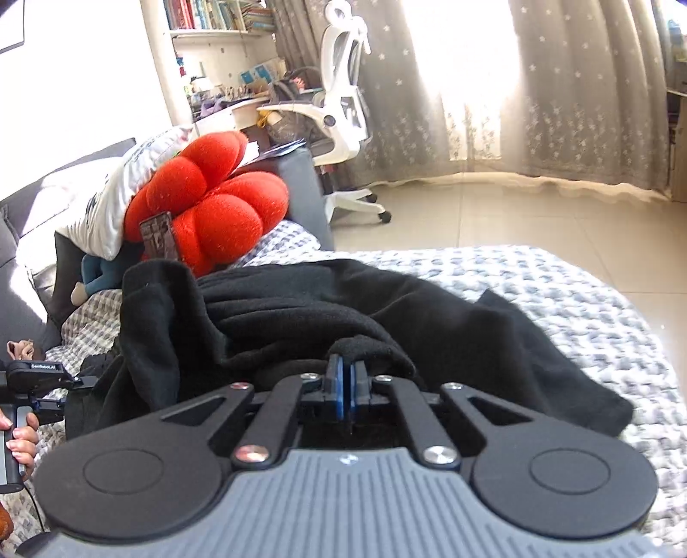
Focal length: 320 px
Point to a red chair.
I don't see any red chair in this image.
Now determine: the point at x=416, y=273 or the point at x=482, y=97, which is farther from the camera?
The point at x=482, y=97, by depth.
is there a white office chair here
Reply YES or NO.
YES
